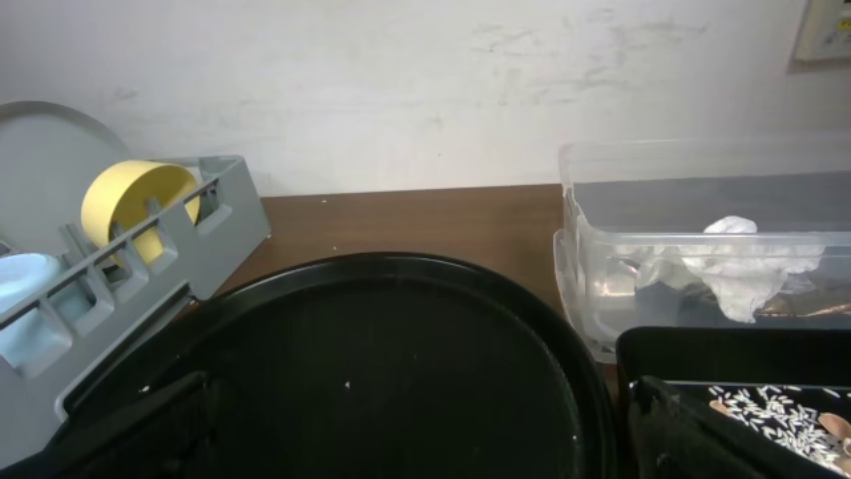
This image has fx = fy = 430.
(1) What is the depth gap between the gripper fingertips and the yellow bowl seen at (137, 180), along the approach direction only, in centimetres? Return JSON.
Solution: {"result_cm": 32.0}
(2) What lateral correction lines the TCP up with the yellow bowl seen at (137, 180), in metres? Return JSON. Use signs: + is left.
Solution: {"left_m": 0.273}
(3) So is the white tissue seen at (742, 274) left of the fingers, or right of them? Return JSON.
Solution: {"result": "right"}
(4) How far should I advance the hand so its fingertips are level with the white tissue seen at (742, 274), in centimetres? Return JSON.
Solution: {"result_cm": 20.3}
